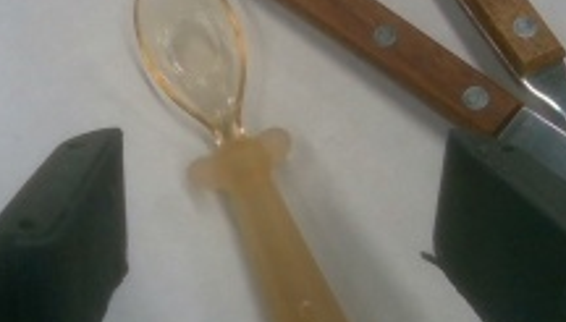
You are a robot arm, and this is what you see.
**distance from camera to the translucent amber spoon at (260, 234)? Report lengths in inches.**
It's about 5.4 inches away.

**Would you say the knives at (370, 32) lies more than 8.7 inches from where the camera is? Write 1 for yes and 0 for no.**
0

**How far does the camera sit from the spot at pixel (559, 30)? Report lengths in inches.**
Depth: 6.3 inches.

